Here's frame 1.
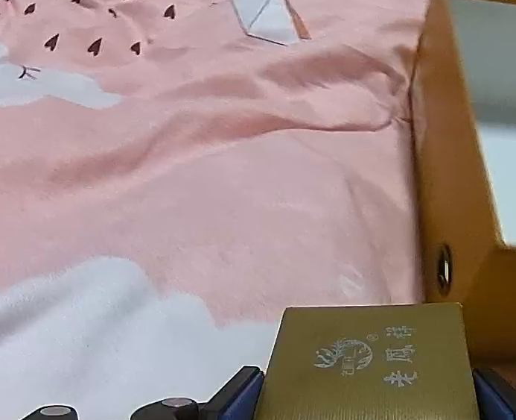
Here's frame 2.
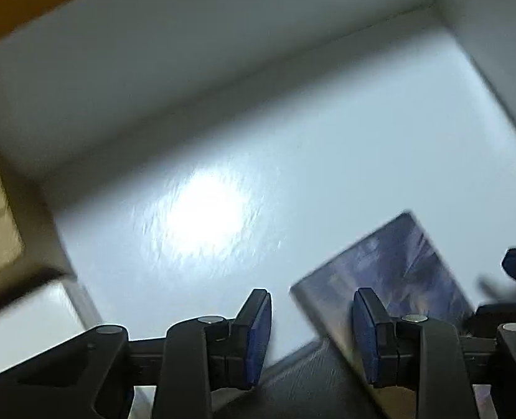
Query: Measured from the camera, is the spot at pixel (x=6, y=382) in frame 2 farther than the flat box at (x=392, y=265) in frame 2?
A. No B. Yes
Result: A.
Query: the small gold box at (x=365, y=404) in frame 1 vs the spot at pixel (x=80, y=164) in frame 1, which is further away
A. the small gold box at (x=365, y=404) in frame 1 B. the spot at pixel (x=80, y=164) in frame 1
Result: B.
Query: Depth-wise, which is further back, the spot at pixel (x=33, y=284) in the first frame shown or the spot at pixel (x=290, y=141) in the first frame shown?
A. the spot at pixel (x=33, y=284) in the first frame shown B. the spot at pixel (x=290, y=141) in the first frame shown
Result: B.
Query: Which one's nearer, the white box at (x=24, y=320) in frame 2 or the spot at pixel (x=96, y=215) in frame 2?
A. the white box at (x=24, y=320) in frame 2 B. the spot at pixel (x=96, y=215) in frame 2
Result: A.
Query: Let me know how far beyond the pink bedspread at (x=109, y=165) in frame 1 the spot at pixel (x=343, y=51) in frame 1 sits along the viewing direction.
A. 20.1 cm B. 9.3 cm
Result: B.
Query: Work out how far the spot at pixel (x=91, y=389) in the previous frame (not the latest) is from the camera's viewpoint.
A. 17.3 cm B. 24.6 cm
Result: A.
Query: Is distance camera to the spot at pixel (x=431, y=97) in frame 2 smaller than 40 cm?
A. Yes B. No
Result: A.
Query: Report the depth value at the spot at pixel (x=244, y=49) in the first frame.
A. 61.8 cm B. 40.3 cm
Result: B.
